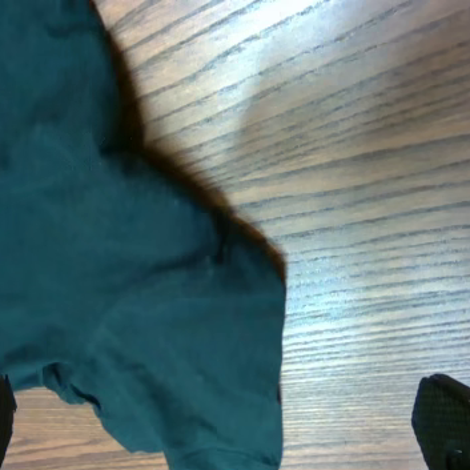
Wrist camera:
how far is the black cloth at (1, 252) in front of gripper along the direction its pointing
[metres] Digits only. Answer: 0.153
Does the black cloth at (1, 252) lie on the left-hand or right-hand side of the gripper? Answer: left
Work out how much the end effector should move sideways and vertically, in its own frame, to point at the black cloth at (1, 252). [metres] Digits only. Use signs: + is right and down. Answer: -0.124, 0.041
